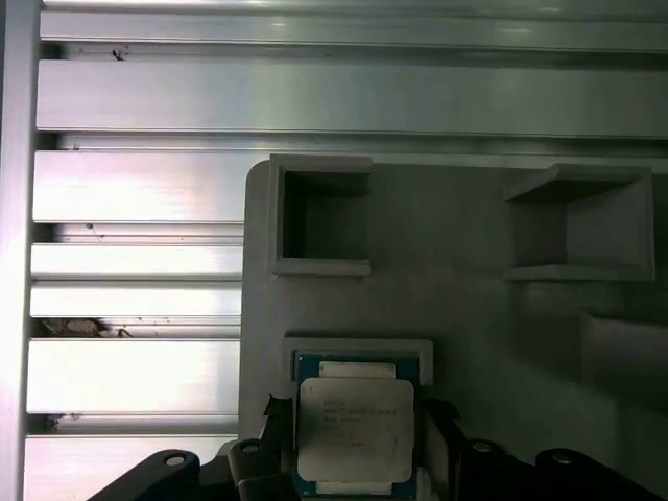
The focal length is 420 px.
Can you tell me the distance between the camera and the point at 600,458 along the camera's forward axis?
0.169 metres

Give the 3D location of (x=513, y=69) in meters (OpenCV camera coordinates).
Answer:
(0.080, -0.083, 0.182)

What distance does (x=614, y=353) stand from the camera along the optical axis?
154 millimetres

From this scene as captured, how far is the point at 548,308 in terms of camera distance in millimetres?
171

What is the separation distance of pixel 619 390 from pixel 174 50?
8.94 inches

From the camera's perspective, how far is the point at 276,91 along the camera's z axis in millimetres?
178

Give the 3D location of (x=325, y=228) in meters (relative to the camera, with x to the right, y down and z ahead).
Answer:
(-0.003, -0.012, 0.170)

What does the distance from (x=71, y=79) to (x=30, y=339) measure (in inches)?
4.40

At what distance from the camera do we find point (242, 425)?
0.165m

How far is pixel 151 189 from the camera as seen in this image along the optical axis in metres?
0.175

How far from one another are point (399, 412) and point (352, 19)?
166 mm

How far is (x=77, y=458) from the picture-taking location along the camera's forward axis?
0.555 feet

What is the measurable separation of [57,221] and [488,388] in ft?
0.634

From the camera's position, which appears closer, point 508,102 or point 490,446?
point 490,446

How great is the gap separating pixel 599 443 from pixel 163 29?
0.255 meters

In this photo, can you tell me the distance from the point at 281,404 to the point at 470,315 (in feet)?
0.273

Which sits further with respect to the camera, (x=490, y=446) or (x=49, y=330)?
(x=49, y=330)

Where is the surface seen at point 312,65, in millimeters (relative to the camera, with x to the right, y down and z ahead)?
(-9, -83, 179)

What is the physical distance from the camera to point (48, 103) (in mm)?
175

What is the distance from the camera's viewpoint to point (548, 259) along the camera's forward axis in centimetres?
17.1

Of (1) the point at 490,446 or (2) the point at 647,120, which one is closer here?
(1) the point at 490,446
